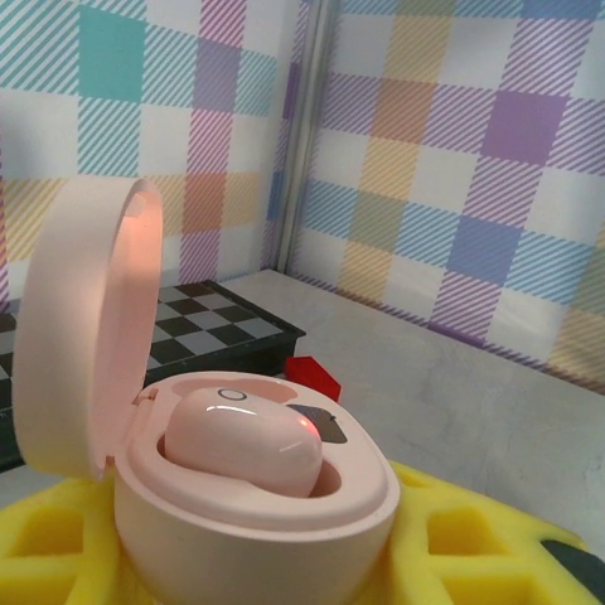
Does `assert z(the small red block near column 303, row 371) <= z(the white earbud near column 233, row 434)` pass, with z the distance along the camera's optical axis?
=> no
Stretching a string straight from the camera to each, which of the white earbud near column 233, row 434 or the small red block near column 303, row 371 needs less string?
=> the white earbud
